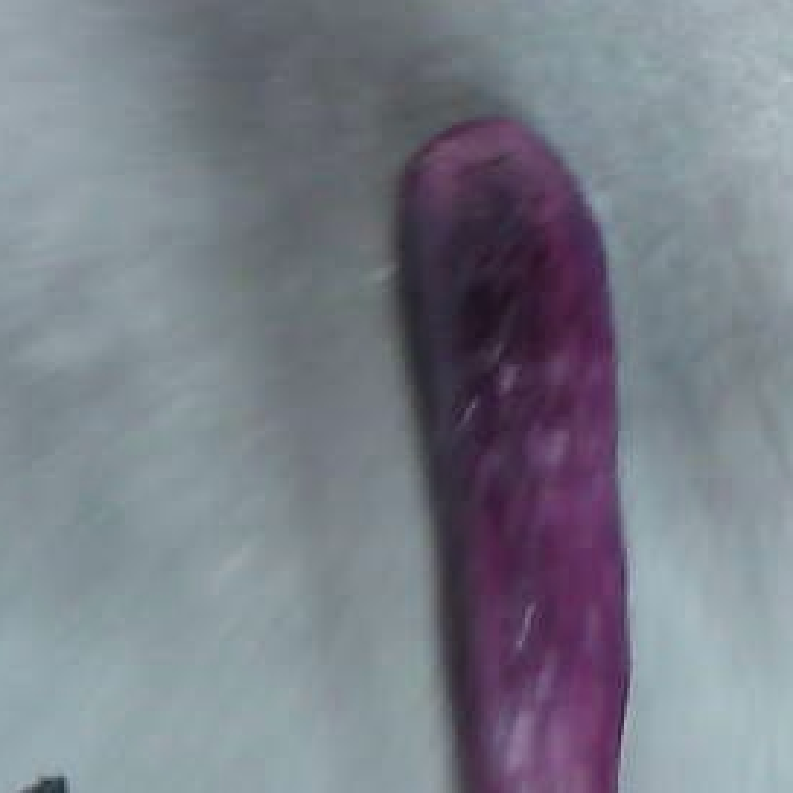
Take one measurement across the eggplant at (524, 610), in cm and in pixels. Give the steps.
Physical size ≈ 3.8 cm
Edges: (444, 619), (623, 601)
Size in pixels = √((623 − 444)² + (619 − 601)²) = 180 px
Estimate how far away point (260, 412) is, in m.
0.29
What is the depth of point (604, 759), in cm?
25.5
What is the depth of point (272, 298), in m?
0.29
